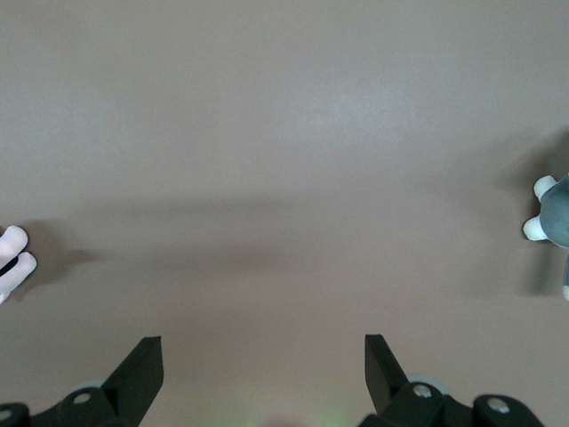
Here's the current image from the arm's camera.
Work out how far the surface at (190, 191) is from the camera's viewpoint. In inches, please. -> About 23.8 in from the camera.
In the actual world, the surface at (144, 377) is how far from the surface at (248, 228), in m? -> That's roughly 0.484 m.
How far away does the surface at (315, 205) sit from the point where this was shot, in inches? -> I'd say 23.7 in.
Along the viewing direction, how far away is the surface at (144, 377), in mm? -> It's about 131 mm away.
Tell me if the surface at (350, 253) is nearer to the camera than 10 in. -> no
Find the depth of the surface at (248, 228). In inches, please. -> Roughly 24.1 in from the viewpoint.
